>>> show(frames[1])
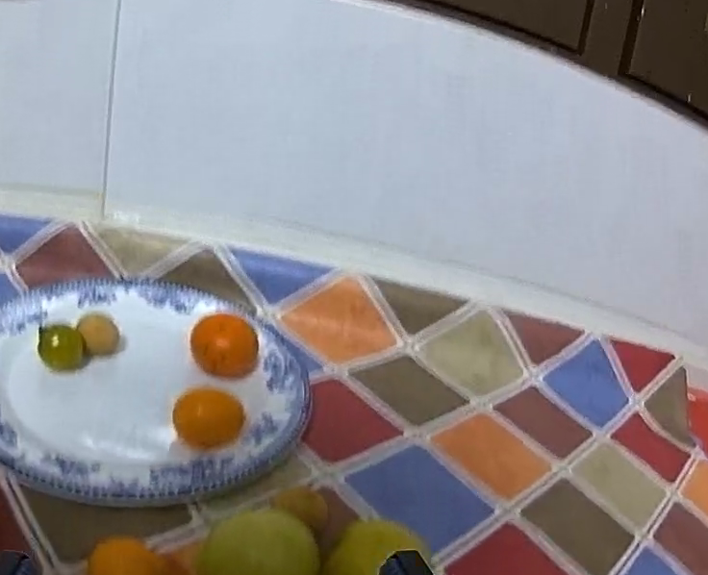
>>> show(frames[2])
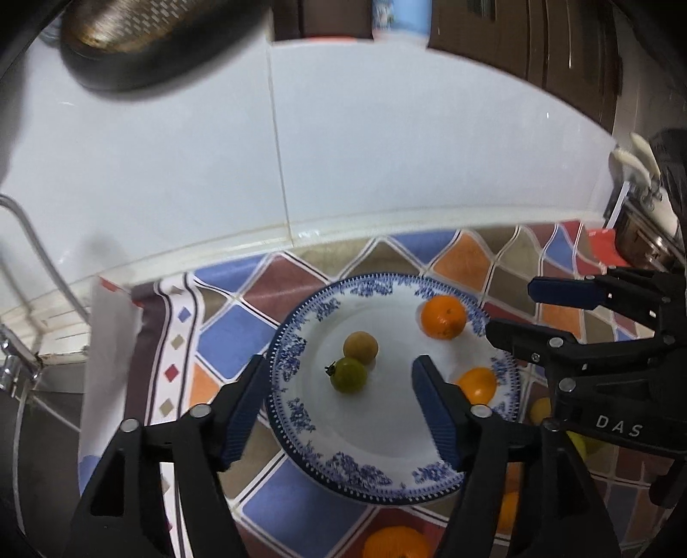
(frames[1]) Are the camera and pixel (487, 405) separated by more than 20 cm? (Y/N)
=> Y.
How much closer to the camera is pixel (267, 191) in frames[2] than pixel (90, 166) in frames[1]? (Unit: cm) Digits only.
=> 19.6
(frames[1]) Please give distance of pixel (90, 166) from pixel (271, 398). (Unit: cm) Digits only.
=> 24.6
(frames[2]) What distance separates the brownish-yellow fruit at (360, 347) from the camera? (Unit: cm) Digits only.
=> 20.5
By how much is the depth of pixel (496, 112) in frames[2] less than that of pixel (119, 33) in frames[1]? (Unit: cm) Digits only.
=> 17.9
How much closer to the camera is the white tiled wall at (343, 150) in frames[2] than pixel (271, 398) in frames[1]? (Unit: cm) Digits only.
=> 11.8
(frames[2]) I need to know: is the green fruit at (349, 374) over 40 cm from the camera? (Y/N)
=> N.
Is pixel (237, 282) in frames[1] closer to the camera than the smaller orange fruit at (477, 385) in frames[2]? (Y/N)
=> N.
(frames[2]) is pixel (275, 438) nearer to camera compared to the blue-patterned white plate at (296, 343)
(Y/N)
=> Y.
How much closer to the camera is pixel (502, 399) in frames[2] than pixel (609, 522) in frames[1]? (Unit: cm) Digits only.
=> 16.5
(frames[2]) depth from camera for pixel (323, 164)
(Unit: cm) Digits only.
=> 23.2
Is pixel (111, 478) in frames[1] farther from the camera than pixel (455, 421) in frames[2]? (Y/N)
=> Y.
